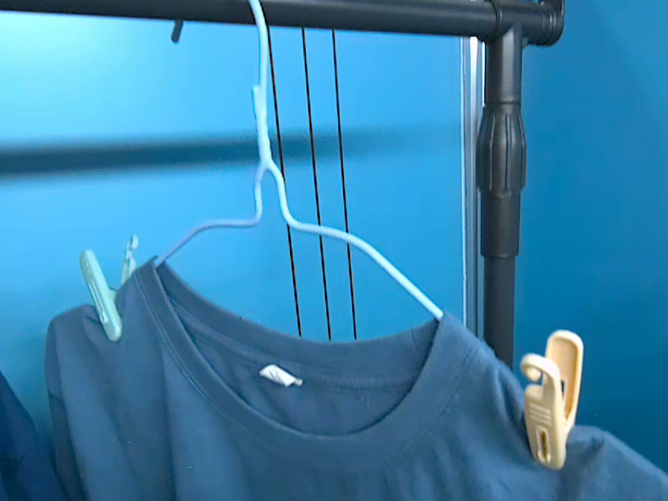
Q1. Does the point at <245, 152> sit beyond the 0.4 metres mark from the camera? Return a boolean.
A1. true

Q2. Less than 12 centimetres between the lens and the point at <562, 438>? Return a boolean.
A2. false

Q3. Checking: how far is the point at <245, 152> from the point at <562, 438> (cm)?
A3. approximately 42.8 centimetres

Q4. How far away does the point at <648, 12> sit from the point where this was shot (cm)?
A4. approximately 53.1 centimetres

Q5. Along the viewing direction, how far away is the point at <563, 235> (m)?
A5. approximately 0.642 metres

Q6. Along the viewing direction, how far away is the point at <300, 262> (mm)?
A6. approximately 608 millimetres

